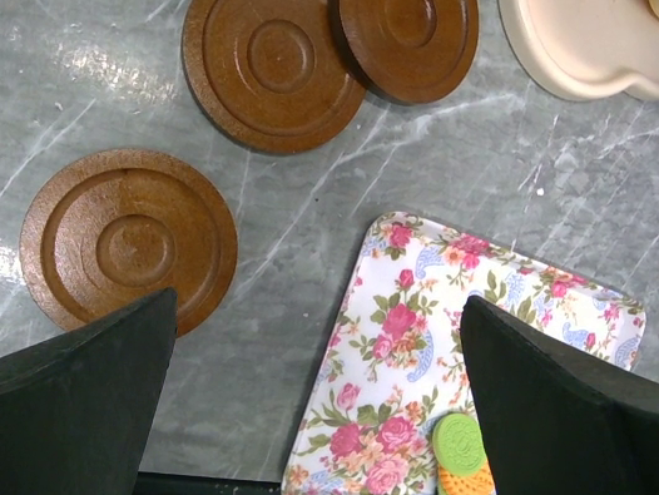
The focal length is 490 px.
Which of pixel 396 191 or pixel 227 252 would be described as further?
pixel 396 191

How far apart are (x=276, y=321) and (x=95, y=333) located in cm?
21.2

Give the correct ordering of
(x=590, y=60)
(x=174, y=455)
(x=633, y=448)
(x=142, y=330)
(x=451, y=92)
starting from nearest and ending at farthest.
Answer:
(x=633, y=448), (x=142, y=330), (x=174, y=455), (x=451, y=92), (x=590, y=60)

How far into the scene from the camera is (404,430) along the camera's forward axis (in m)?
0.364

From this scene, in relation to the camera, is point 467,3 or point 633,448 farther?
point 467,3

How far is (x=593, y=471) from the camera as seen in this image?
72 mm

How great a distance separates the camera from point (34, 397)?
0.080 metres

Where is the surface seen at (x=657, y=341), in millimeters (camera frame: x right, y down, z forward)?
(320, 92, 470)

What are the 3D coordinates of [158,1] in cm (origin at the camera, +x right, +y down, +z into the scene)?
(-9.1, -13.1, 25.9)

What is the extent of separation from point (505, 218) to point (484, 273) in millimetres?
46

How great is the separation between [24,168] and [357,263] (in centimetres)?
19.5

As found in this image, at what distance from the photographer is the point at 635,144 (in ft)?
1.356

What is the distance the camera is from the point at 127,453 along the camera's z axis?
0.115 m

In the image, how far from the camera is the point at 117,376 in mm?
110

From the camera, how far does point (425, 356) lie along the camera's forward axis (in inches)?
14.19

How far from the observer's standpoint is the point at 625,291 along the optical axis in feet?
1.441

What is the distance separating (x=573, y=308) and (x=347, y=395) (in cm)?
21.2

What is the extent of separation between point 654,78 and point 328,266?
0.316 m

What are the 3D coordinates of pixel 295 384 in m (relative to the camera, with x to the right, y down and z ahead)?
(-0.023, 0.091, 0.328)

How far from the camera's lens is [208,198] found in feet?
0.904

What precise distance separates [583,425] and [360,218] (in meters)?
0.256

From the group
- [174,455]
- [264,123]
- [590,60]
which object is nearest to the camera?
[264,123]

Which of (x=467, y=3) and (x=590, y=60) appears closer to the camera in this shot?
(x=467, y=3)
